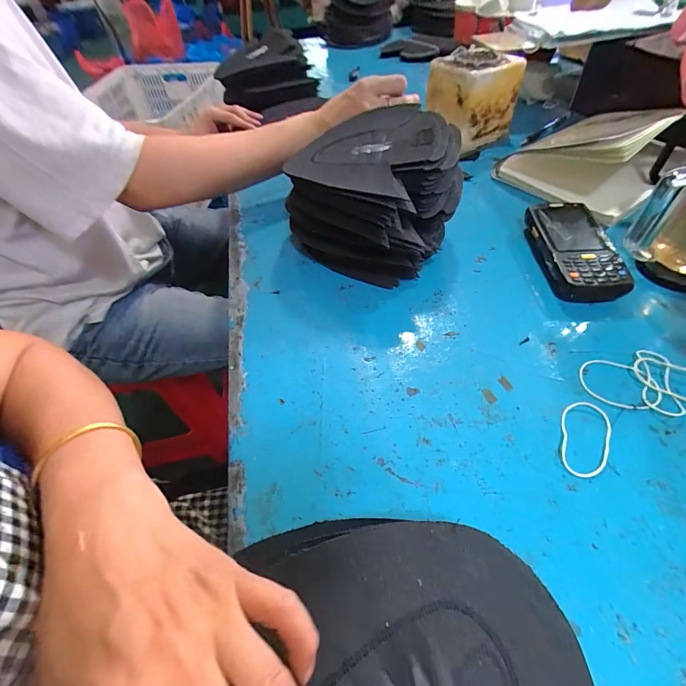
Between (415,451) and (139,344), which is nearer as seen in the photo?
(415,451)

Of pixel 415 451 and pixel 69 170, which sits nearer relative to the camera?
pixel 415 451

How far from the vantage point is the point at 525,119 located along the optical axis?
77.5 cm

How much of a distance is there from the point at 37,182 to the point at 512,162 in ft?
1.991

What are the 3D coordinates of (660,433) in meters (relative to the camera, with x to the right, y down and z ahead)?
(0.252, 0.072, 0.284)

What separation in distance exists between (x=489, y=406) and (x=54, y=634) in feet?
0.982

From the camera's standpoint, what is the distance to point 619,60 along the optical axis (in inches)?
28.35

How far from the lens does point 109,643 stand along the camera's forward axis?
0.446 ft

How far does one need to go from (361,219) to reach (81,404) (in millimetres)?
276

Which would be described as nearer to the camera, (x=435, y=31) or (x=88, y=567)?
(x=88, y=567)

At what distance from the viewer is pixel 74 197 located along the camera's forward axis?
401mm

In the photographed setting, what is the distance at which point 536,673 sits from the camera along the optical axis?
16.6 centimetres

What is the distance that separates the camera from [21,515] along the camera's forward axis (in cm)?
19.2

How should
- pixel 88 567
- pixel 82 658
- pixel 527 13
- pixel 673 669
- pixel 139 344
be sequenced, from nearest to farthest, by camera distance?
pixel 82 658 → pixel 88 567 → pixel 673 669 → pixel 139 344 → pixel 527 13

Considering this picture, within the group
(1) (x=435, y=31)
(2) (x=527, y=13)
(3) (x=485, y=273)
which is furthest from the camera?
(1) (x=435, y=31)

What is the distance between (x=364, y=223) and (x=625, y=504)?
0.994ft

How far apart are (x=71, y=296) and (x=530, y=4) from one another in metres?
1.240

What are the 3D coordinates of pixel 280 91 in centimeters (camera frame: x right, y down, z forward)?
(-13.2, -53.1, 75.5)

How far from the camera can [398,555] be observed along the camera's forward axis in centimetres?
19.3

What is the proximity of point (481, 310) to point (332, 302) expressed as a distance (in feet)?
0.526

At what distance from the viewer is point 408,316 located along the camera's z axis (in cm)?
37.8

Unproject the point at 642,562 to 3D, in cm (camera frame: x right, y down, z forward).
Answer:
(19.3, 14.1, 23.0)

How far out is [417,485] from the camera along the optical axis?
0.881 ft
